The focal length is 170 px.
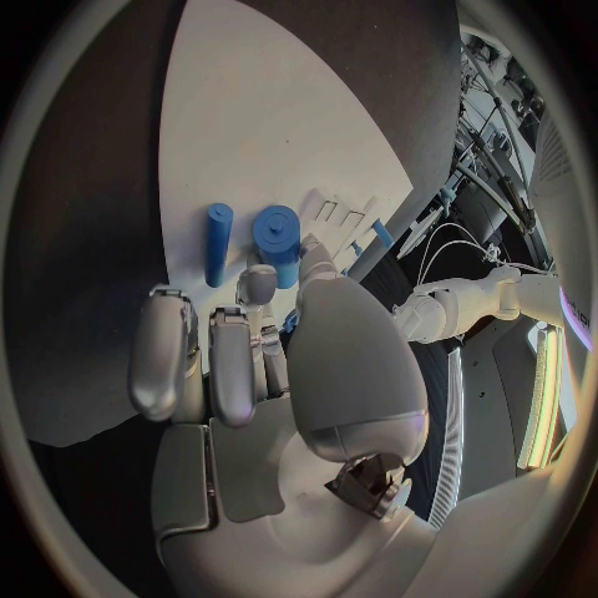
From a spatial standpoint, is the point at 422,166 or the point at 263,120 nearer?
the point at 263,120

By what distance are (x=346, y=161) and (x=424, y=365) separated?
83.37 inches

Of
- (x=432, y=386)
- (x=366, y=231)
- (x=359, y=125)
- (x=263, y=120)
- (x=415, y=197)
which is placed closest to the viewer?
(x=263, y=120)

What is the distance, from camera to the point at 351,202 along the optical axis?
0.576 ft

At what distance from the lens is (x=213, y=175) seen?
7.2 centimetres

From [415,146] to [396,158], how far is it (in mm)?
50

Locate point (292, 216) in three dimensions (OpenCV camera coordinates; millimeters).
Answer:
(-2, -46, 110)

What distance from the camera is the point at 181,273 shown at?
101mm

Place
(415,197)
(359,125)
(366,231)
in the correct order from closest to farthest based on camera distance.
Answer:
(359,125) → (366,231) → (415,197)

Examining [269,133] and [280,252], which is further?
[280,252]

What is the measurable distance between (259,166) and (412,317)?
1.198 feet

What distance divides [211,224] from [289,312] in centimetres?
27.0

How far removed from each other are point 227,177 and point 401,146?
0.672 ft

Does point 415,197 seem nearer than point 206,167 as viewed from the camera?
No

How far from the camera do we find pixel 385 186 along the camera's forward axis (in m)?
0.195

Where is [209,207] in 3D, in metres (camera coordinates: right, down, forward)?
(-0.047, -0.040, 0.080)

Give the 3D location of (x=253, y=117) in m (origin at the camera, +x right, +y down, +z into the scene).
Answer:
(-0.020, -0.071, 0.062)

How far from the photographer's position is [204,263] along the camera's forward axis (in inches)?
4.01

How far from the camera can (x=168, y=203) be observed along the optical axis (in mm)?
65

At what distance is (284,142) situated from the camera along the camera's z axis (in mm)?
82

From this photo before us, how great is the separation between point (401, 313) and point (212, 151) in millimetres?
402

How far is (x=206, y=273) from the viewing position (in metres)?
0.106

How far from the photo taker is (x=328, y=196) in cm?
13.2
